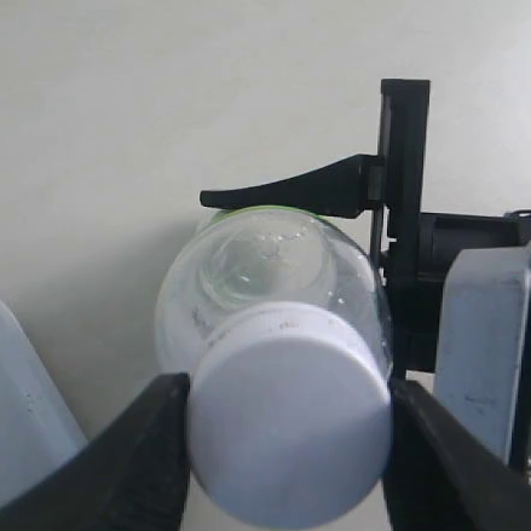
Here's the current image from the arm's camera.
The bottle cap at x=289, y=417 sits 1.9 cm from the gripper's fingertips.
